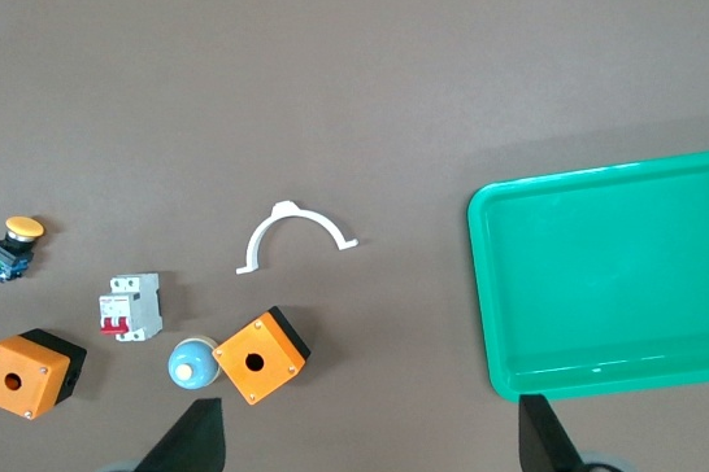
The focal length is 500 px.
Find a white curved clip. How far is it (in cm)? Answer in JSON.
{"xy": [287, 208], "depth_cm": 60.3}
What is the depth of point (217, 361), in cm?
57.7
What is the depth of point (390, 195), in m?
0.609
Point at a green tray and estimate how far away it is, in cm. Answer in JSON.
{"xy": [625, 275], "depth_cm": 59.8}
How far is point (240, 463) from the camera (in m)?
0.653
